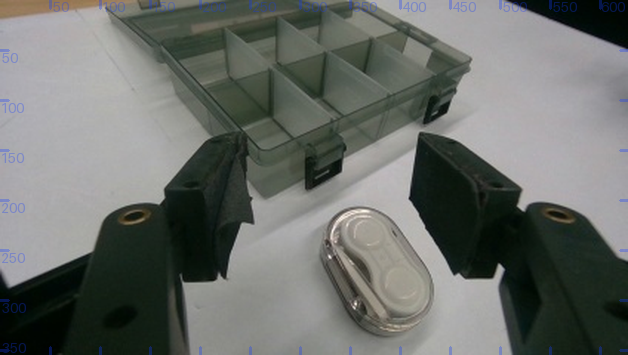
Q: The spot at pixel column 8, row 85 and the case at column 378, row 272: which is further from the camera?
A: The spot at pixel column 8, row 85.
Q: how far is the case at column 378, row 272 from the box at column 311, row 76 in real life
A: 15.2 centimeters.
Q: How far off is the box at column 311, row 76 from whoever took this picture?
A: 23.8 centimeters.
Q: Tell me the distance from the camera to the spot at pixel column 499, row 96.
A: 30.1 centimeters.
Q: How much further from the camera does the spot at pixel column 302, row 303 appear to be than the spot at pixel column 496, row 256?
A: 7.9 centimeters.
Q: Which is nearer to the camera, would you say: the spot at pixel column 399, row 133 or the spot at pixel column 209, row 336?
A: The spot at pixel column 209, row 336.
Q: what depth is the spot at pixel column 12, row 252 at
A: 15.4 centimeters.
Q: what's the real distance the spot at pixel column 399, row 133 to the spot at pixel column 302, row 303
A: 15.0 centimeters.
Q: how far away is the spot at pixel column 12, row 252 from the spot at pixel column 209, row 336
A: 10.6 centimeters.
